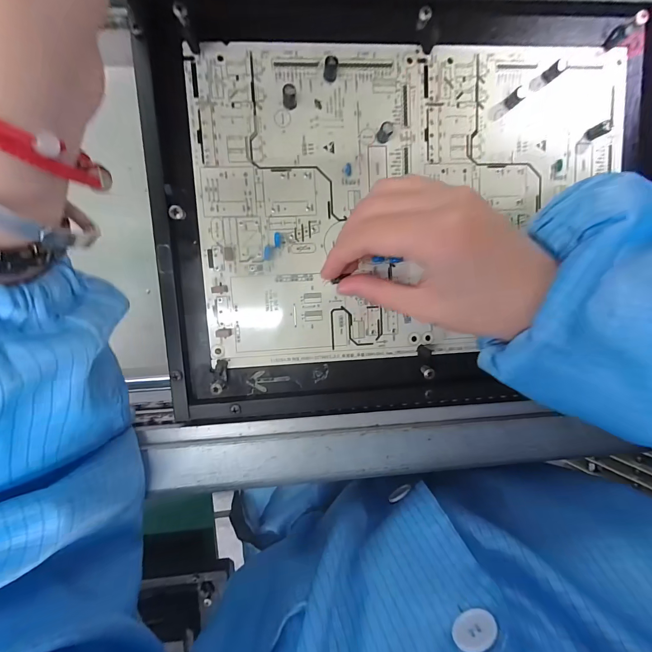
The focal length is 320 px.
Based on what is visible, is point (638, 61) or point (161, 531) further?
point (161, 531)

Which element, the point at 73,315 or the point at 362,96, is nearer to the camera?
the point at 73,315

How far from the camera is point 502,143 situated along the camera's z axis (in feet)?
0.704

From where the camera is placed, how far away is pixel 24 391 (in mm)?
105

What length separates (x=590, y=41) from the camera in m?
0.214

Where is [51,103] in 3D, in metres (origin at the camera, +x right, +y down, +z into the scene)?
(-0.074, -0.060, 0.088)

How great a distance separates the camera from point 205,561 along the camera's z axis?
38.7 centimetres

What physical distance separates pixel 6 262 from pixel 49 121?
0.146 feet

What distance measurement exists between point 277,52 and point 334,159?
7.0 centimetres

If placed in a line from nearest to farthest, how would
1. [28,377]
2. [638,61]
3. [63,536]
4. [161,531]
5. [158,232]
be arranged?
[28,377] < [63,536] < [158,232] < [638,61] < [161,531]

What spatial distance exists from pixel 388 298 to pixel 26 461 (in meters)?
0.179

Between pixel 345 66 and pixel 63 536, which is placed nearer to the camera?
pixel 63 536

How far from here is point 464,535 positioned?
0.187m

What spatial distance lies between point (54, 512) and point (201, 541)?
1.017ft

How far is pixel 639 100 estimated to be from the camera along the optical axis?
218 mm

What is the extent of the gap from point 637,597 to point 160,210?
0.323 m

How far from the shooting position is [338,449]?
0.705ft

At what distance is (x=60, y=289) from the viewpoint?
0.399 ft

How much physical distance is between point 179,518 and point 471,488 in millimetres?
324

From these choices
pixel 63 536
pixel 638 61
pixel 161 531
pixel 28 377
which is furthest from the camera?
pixel 161 531

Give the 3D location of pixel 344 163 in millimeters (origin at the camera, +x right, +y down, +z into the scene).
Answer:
(12, -104, 207)

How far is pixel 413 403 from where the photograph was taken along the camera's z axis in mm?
234

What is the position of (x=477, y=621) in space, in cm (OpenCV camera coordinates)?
(6.8, 13.2, 14.4)
